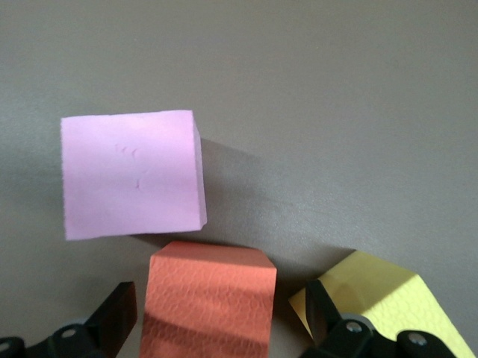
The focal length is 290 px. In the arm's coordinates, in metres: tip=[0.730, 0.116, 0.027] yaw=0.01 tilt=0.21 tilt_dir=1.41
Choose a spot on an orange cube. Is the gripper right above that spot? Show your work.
Orange cube: at (210, 298)
Where the gripper would land: (221, 285)
Offset right in the image ≈ -0.004 m
Offset up in the image ≈ 0.003 m
Image right, in the arm's axes = (cos(yaw), sin(yaw)) = (cos(0.01), sin(0.01)) = (1.000, 0.010)
Image up, in the arm's axes = (-sin(yaw), cos(yaw)) = (-0.010, 1.000)
Move = offset right × image right + offset up × image up = -0.004 × (1.000, 0.010) + 0.003 × (-0.010, 1.000) = (-0.004, 0.003) m
New position = tip + move = (0.730, 0.116) + (-0.004, 0.003) = (0.726, 0.119) m
Length of the move = √((-0.004)² + 0.003²) = 0.005 m
Lined up (within 0.02 m)? 0.005 < 0.02, so yes
